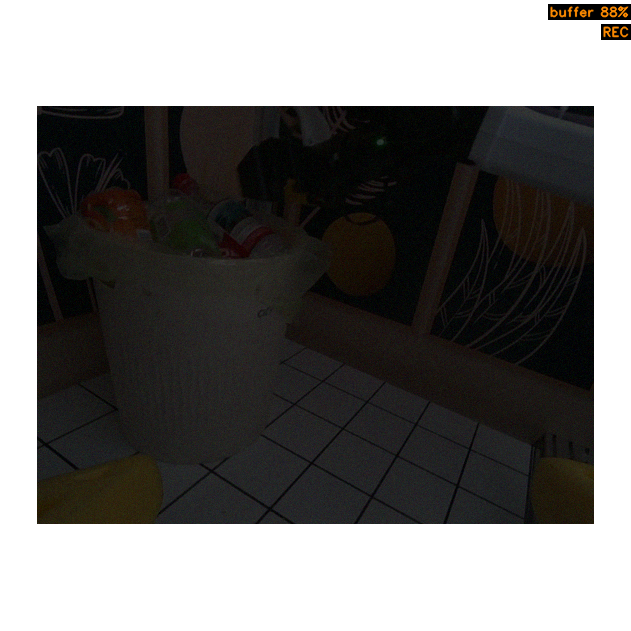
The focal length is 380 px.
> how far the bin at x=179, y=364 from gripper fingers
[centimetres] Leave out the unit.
37.9
